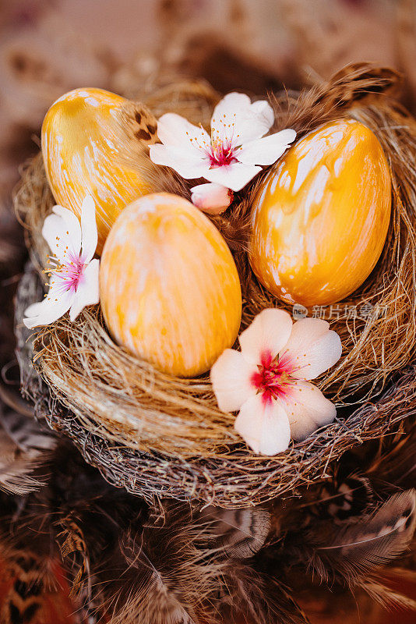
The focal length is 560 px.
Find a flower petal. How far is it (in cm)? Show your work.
Pixel: (88, 228)
Edge pixels: (88, 195), (89, 261)
Apparent size = √((89 - 88)² + (261 - 195)²) = 66 px
True size ≈ 1.8 cm
Distance = focal length · true size / apparent size = 560 · 1.8 / 66 = 15.3 cm
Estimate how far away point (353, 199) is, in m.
0.150
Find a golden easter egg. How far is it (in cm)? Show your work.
Pixel: (322, 216)
Edge pixels: (288, 302), (357, 122)
Apparent size = √((357 - 288)² + (302 - 122)²) = 193 px
True size ≈ 5.3 cm
Distance = focal length · true size / apparent size = 560 · 5.3 / 193 = 15.4 cm
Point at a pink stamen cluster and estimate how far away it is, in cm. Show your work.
Pixel: (219, 145)
Edge pixels: (216, 166), (224, 115)
Apparent size = √((224 - 216)² + (166 - 115)²) = 52 px
True size ≈ 1.5 cm
Distance = focal length · true size / apparent size = 560 · 1.5 / 52 = 16.2 cm
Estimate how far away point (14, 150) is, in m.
0.212
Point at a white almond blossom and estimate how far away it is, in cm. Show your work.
Pixel: (223, 143)
Edge pixels: (149, 152), (294, 132)
Apparent size = √((294 - 149)² + (152 - 132)²) = 146 px
True size ≈ 4.4 cm
Distance = focal length · true size / apparent size = 560 · 4.4 / 146 = 16.9 cm
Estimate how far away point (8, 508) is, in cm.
16.6
